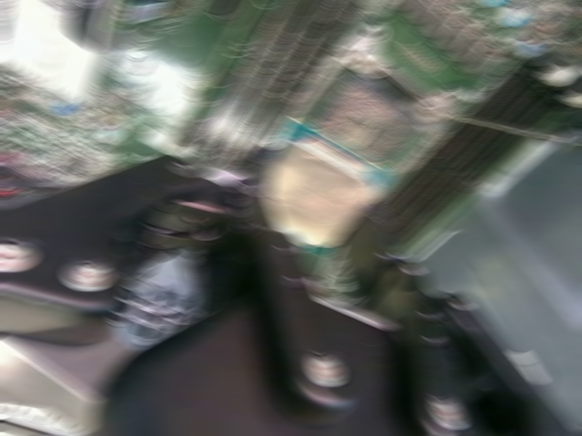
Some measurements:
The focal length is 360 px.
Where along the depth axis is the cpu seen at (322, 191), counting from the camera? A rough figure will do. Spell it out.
Fourteen centimetres
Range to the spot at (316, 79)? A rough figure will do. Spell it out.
Nineteen centimetres
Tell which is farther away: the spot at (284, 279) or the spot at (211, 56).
The spot at (211, 56)
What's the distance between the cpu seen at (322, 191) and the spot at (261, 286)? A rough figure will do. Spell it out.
Seven centimetres
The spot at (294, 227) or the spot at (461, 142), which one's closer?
The spot at (294, 227)
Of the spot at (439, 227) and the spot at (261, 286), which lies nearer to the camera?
The spot at (261, 286)
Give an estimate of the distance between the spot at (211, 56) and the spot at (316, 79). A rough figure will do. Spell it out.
Six centimetres
